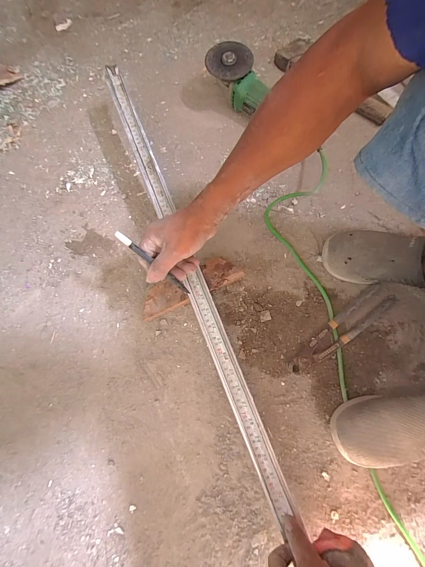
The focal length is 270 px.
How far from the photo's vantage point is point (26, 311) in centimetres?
50.9

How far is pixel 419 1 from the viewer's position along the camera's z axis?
0.184m

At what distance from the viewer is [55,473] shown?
1.402 feet

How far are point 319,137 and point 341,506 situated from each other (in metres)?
0.529

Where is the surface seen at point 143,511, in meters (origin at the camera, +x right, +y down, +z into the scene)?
(-0.107, 0.354, 0.412)

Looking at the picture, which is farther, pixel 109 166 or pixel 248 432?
pixel 109 166

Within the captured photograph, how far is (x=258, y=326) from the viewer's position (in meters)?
0.483

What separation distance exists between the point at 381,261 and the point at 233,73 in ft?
1.538

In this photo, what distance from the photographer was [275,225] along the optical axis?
53.1 cm

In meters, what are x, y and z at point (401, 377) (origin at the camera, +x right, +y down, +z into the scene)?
(0.322, 0.159, 0.452)

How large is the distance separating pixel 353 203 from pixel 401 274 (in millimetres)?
182

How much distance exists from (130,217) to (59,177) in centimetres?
19.3

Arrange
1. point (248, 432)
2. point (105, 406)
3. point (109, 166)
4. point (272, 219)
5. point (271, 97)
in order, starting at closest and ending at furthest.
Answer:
point (271, 97) < point (248, 432) < point (105, 406) < point (272, 219) < point (109, 166)

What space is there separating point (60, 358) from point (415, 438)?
23.00 inches

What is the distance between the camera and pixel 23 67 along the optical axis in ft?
2.189

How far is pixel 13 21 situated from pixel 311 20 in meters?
0.790

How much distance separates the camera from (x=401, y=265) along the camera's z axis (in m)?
0.436

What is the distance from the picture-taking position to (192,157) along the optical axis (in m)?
0.587

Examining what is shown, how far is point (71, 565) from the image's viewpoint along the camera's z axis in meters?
0.391

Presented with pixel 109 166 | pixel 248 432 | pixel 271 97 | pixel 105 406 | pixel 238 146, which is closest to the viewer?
pixel 271 97

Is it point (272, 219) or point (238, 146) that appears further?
point (272, 219)

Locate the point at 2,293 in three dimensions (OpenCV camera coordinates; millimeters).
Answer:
(-409, 20, 517)

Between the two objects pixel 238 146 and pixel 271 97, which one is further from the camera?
pixel 238 146
